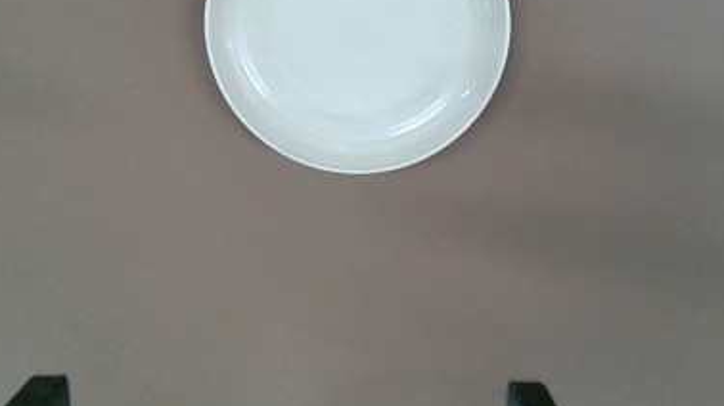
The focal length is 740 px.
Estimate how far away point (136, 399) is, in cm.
62.0
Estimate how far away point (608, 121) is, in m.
0.519
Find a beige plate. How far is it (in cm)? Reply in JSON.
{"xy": [357, 25], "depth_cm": 50.1}
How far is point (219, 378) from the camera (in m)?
0.608
